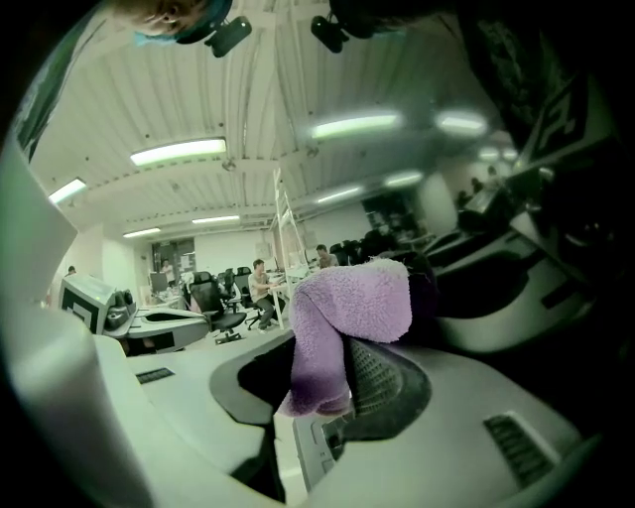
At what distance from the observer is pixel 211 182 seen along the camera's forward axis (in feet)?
9.05

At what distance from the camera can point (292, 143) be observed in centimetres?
229.5

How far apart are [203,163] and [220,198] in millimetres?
1681

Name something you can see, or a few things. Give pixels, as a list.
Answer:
- cloth (347, 318)

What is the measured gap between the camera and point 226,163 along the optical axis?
1.86 meters

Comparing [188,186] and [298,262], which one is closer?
[298,262]

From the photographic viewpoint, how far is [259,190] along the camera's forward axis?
12.010 ft

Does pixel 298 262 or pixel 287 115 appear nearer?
pixel 298 262

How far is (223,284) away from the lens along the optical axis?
13.855 feet

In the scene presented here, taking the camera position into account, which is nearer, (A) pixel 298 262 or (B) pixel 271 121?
(A) pixel 298 262

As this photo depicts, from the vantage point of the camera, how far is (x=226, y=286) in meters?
4.27

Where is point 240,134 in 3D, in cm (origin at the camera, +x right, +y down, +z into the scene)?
(-122.2, -181.5, 181.9)

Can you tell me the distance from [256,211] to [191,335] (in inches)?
195.53

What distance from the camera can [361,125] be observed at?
166.0 cm

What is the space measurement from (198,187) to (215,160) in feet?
3.70

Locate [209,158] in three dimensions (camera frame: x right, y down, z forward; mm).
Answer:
(-1954, -1667, 2072)

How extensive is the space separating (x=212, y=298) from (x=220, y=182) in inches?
97.91

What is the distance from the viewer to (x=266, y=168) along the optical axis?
8.465 ft
